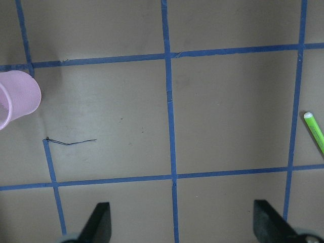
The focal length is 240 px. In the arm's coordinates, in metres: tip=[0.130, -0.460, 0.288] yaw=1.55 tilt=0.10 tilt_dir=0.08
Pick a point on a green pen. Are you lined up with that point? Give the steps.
Green pen: pixel (314, 131)
Spot straight below the gripper: (167, 119)
Offset right in the image ≈ 0.280 m
Offset up in the image ≈ -0.030 m
Image right, in the arm's axes = (cos(yaw), sin(yaw)) = (cos(1.55), sin(1.55)) = (0.021, 1.000)
Image up, in the arm's axes = (-sin(yaw), cos(yaw)) = (-1.000, 0.021)
Move = offset right · image right + offset up · image up = 0.280 · (0.021, 1.000) + (-0.030) · (-1.000, 0.021) = (0.036, 0.279) m
Goal = tip + move = (0.130, -0.460) + (0.036, 0.279) = (0.166, -0.181) m
Distance to move = √(0.036² + 0.279²) = 0.281 m
Lined up (within 0.02 m)? 0.281 ≥ 0.02, so no
